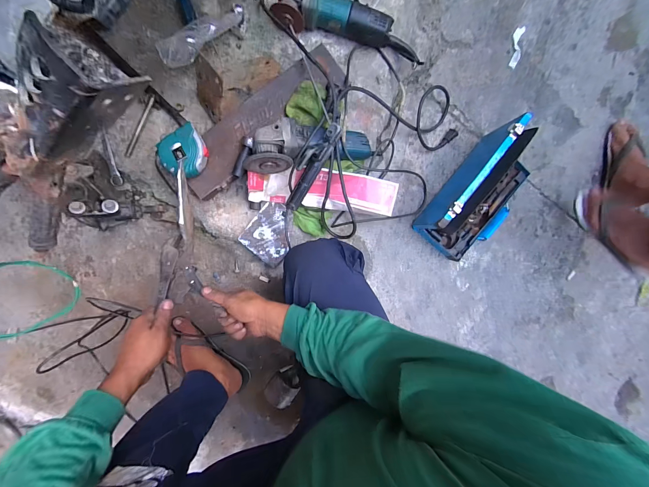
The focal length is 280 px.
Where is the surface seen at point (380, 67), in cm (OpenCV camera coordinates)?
(14.2, -44.3, 69.3)

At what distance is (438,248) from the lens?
766 millimetres

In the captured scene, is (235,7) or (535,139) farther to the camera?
(535,139)

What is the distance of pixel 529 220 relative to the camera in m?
0.831

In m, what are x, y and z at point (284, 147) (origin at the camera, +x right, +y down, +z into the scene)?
(-0.080, -0.191, 0.547)

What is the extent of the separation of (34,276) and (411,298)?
3.151ft

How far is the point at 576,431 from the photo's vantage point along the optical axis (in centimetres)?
16.5

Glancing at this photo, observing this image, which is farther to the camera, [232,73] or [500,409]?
[232,73]

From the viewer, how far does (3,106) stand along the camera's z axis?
0.222m

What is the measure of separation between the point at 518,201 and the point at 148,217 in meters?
1.019

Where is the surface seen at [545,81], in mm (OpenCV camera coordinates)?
(654, -480, 817)

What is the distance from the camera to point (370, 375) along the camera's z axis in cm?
37.8

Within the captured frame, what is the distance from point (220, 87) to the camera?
0.541 metres

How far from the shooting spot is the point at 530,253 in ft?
2.738

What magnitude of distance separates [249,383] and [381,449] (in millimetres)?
595

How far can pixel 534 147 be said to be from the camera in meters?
0.828

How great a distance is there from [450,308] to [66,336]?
3.360 ft

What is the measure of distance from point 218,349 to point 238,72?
69.3 cm

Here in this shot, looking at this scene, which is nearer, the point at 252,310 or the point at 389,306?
the point at 252,310

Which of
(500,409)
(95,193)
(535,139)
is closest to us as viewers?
(500,409)

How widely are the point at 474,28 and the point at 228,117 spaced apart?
717 mm

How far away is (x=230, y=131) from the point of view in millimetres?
609

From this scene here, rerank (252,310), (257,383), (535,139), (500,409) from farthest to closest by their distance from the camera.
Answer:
(535,139) > (257,383) > (252,310) > (500,409)
